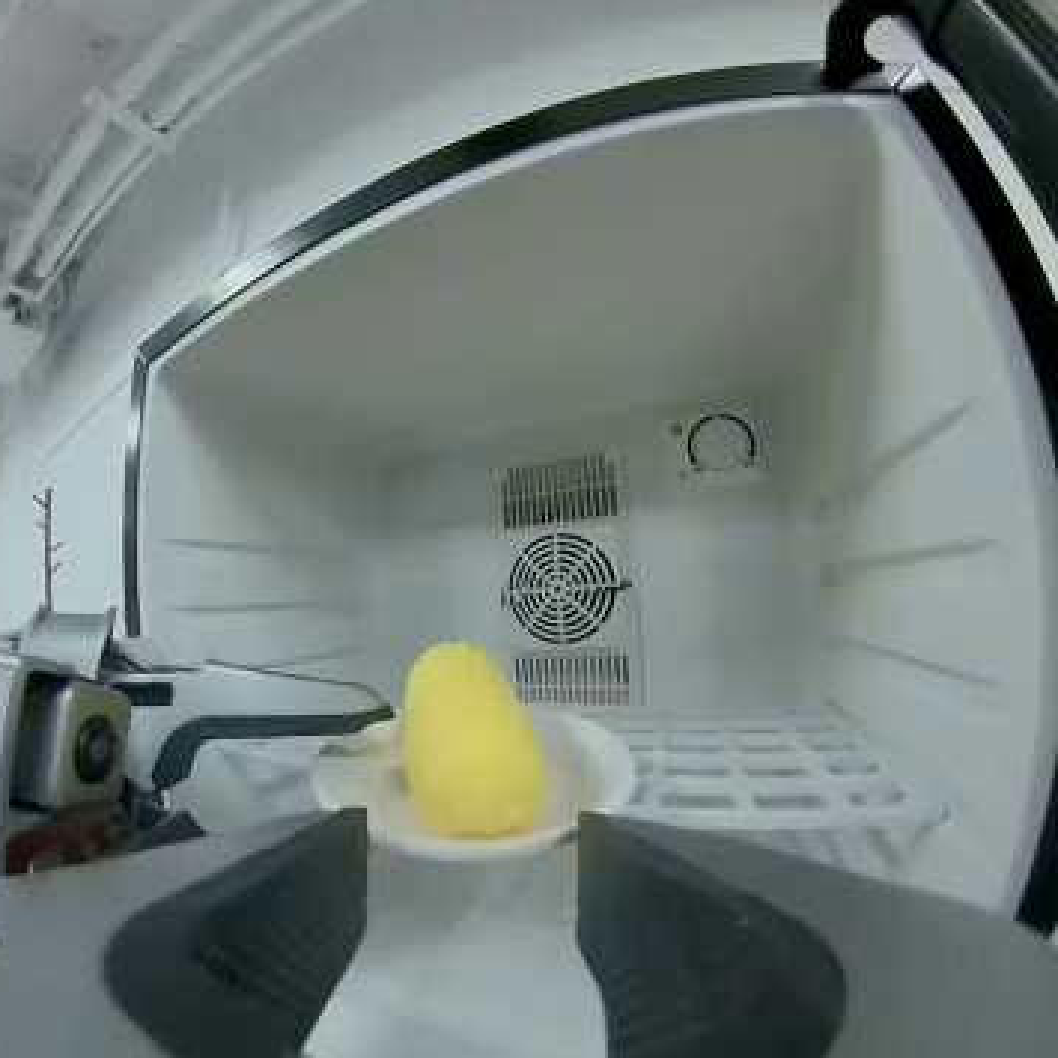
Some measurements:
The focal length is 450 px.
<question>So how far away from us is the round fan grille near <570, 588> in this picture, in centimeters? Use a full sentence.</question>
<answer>The estimated depth of the round fan grille near <570, 588> from the camera is 31.9 centimeters.</answer>
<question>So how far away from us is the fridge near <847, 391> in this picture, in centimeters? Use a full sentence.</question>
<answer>The estimated depth of the fridge near <847, 391> from the camera is 16.5 centimeters.</answer>
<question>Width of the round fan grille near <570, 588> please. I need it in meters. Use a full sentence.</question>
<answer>A gripper closing on the round fan grille near <570, 588> needs an opening of about 0.081 meters.</answer>
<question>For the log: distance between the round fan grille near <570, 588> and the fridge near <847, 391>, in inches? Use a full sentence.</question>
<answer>Between the round fan grille near <570, 588> and the fridge near <847, 391>, the distance is 8.2 inches.</answer>
